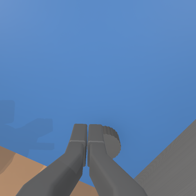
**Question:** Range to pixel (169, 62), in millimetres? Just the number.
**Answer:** 156

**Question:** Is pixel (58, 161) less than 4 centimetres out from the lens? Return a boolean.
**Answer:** false

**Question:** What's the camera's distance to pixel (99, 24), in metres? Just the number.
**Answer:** 0.140

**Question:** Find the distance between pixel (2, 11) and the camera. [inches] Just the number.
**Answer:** 5.2

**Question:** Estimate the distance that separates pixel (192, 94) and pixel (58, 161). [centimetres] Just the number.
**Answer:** 17.9

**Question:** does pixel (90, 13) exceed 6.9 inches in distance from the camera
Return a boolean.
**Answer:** false

